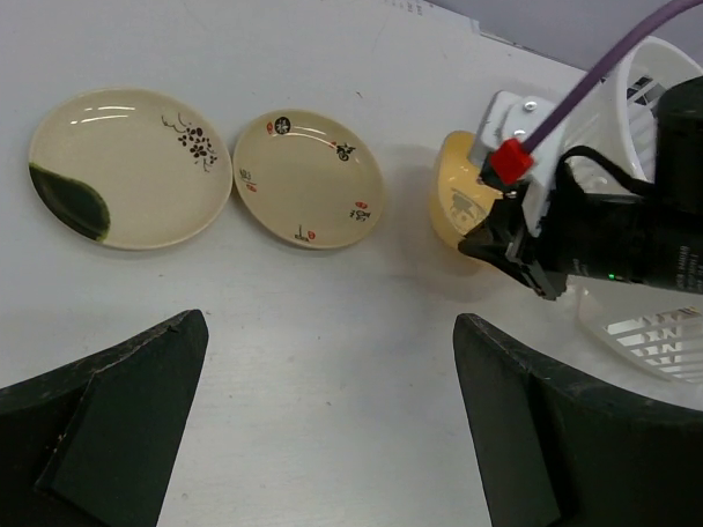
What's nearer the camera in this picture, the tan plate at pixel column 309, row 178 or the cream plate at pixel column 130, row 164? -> I'd say the cream plate.
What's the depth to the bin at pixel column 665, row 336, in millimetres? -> That's 463 millimetres.
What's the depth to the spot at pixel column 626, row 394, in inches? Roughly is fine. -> Depth: 3 inches.
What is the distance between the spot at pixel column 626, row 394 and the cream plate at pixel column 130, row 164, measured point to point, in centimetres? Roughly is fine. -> That's roughly 39 centimetres.
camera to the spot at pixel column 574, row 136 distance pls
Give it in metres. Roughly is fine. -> 0.50 metres or so.
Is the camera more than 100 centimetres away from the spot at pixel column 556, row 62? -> Nope.
